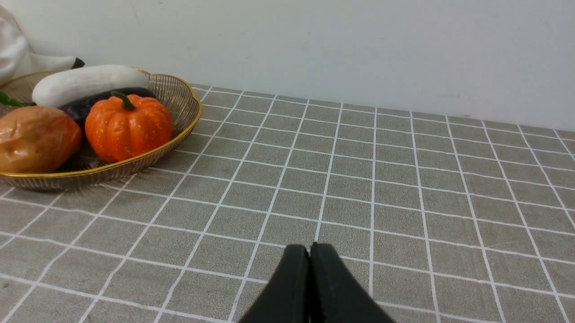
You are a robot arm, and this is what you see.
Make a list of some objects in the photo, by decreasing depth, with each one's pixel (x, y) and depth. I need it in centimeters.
1. white cloth: [17, 58], 48.2 cm
2. white eggplant: [59, 89], 44.6 cm
3. dark purple eggplant: [78, 109], 42.9 cm
4. gold wire basket: [84, 168], 40.3 cm
5. orange pumpkin: [120, 127], 38.8 cm

